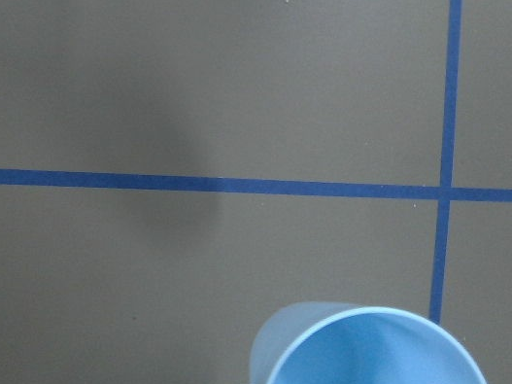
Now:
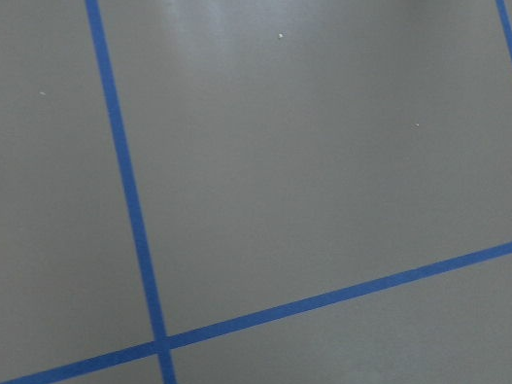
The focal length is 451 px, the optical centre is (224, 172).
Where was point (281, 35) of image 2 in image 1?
out of view
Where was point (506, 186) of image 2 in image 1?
[386, 114]
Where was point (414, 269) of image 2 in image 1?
[224, 179]
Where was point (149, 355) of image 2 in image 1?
out of view
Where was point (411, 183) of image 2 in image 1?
[254, 72]
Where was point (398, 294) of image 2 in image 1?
[194, 202]
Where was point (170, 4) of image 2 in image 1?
out of view
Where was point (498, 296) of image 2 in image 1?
[329, 243]
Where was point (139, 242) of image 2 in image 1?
out of view
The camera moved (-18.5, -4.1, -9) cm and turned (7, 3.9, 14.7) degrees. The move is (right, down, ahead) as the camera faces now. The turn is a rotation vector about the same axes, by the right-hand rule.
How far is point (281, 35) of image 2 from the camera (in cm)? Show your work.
Same point in image 1: out of view, so can't triangulate
Depth ~ 40.0 cm
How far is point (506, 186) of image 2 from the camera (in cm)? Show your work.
Same point in image 1: (386, 114)
Lens distortion: small
Without the rotation = (386, 114) rotated by (-7, -3.9, -14.7) degrees = (338, 136)
Shift in x = 338 - 506 = -168 px
Pixels from centre = 338 - 224 = 114 px
Depth = (focal length * move right - pixels from centre * move ahead) / shift = (451 * (-18.5) - 114 * (-9)) / (-168) = (-8343.5 - (-1026)) / (-168) = -7317.5 / (-168) = 43.6 cm
